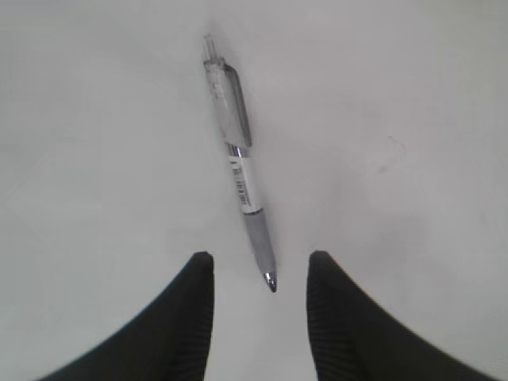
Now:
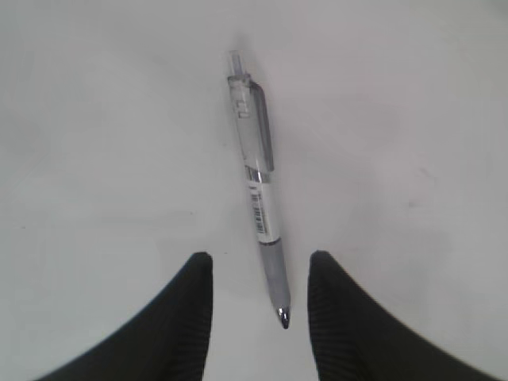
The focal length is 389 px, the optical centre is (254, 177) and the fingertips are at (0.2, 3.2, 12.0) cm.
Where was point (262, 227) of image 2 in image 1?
[244, 198]
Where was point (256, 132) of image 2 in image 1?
[233, 110]
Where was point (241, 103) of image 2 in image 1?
[217, 85]
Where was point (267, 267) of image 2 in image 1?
[252, 235]
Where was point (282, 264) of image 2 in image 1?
[266, 233]
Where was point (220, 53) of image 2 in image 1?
[197, 46]
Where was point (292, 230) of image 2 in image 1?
[276, 207]
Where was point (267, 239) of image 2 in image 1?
[250, 209]
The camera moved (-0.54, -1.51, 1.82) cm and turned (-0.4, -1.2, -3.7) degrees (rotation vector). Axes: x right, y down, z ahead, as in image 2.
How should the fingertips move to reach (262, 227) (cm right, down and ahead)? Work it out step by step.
In image 1: (244, 198)
Lens distortion: small
Corrected for the turn = (244, 198) rotated by (0.4, 1.2, 3.7) degrees = (251, 195)
Parallax in y = 195 - 227 = -32 px
Pixels from centre = 195 - 177 = 18 px
Depth = (focal length * move down - pixels from centre * move ahead) / parallax = (389 * (-1.51) - 18 * 1.82) / (-32) = (-587.39 - 32.76) / (-32) = -620.15 / (-32) = 19.4 cm
Right of the camera = (x - centre x) * depth / focal length = (262 - 254) * 19.4 / 389 = 0.4 cm
Down from the camera = (y - centre y) * depth / focal length = (227 - 177) * 19.4 / 389 = 2.5 cm
From the fingertips = (right, down, depth) - fingertips = (0.4, 2.5, 19.4) - (0.2, 3.2, 12.0) = (0.2, -0.7, 7.4) cm
Between the fingers? no
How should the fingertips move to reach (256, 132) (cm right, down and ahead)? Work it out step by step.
In image 1: (233, 110)
Lens distortion: small
Corrected for the turn = (233, 110) rotated by (0.4, 1.2, 3.7) degrees = (246, 106)
Parallax in y = 106 - 132 = -26 px
Pixels from centre = 106 - 177 = -71 px
Depth = (focal length * move down - pixels from centre * move ahead) / parallax = (389 * (-1.51) - (-71) * 1.82) / (-26) = (-587.39 - (-129.22)) / (-26) = -458.17 / (-26) = 17.6 cm
Right of the camera = (x - centre x) * depth / focal length = (256 - 254) * 17.6 / 389 = 0.1 cm
Down from the camera = (y - centre y) * depth / focal length = (132 - 177) * 17.6 / 389 = -2.0 cm
From the fingertips = (right, down, depth) - fingertips = (0.1, -2.0, 17.6) - (0.2, 3.2, 12.0) = (-0.1, -5.2, 5.6) cm
Between the fingers? no
